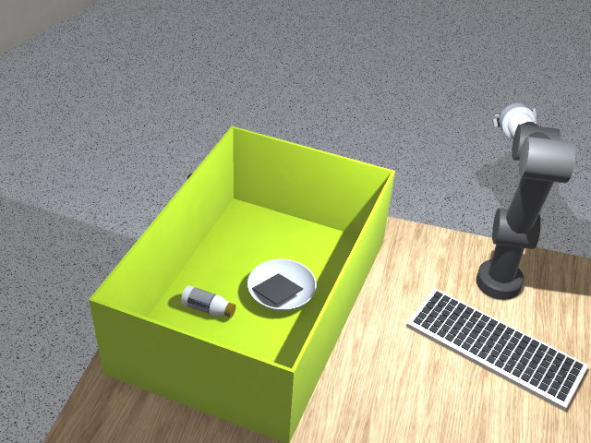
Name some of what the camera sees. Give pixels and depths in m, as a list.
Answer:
- bottle (207, 302): 1.641 m
- bowl (289, 272): 1.754 m

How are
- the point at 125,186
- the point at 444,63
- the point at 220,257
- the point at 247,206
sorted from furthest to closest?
the point at 444,63, the point at 125,186, the point at 247,206, the point at 220,257

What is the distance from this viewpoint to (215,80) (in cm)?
391.9

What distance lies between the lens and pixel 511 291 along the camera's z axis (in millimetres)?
1720

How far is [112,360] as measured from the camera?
4.915 feet

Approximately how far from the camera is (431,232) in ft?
6.23

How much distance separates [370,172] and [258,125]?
1.97 meters

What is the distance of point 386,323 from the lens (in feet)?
5.49

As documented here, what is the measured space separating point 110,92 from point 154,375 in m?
2.58

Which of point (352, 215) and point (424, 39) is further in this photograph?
point (424, 39)

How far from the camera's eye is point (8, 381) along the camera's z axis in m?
2.52

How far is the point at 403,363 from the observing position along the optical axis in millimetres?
1597

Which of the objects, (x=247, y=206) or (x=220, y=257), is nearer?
(x=220, y=257)

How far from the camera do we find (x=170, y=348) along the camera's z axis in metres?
1.39

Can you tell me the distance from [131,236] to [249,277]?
56.94 inches

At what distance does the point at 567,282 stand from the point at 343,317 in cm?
55.5

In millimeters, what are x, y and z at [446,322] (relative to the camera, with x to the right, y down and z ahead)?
(324, 217, 1662)

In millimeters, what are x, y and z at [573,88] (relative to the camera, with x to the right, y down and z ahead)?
(1446, -693, 4018)
